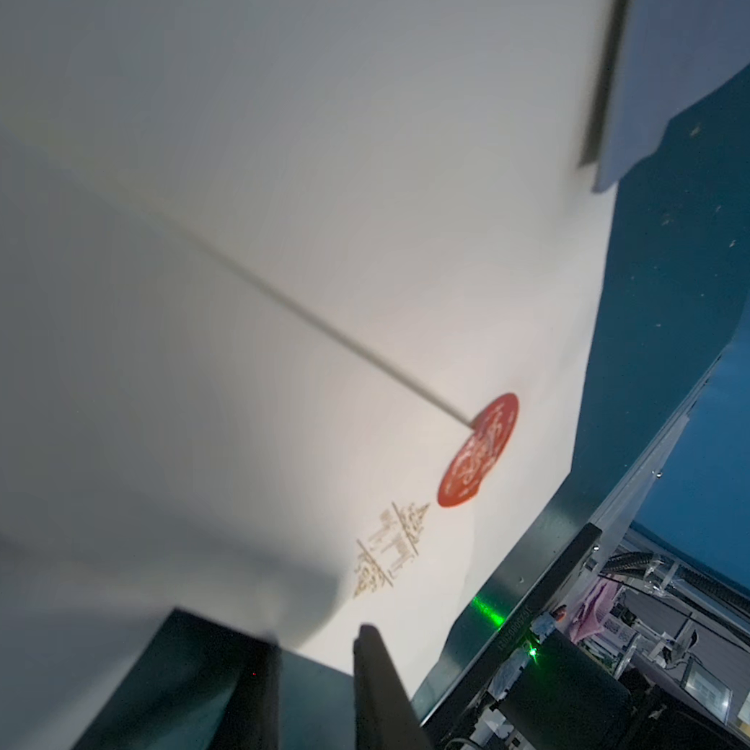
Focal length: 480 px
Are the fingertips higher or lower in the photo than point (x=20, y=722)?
higher
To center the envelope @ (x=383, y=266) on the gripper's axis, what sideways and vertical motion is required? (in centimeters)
right 0.8, up 7.0
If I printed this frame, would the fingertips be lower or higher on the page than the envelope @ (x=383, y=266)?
lower
